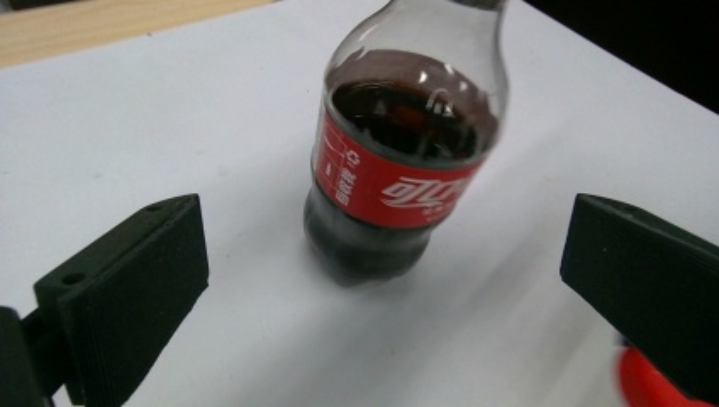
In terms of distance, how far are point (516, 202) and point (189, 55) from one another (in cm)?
25.3

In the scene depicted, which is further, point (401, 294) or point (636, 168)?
point (636, 168)

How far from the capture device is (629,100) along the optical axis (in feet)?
1.151

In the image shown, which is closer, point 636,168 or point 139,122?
point 139,122

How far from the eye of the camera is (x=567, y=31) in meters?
0.412

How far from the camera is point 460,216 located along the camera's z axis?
22.8cm

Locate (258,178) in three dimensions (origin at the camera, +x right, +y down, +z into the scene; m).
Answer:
(-0.059, -0.015, 0.215)

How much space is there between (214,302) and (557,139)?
27.3 cm

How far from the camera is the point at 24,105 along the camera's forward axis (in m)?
0.212

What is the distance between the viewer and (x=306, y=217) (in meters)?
0.173

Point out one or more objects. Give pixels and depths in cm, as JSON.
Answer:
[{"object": "bottle", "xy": [399, 160], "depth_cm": 11.0}]

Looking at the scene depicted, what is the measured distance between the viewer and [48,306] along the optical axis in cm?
5.2

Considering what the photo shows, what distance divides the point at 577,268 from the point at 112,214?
202mm

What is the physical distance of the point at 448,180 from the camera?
11.7 centimetres

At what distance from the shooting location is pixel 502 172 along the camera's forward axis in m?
0.258

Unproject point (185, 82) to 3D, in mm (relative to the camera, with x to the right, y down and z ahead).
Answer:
(-118, -83, 249)

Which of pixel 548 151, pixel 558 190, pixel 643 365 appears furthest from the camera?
pixel 548 151

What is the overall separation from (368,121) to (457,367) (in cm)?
12.9
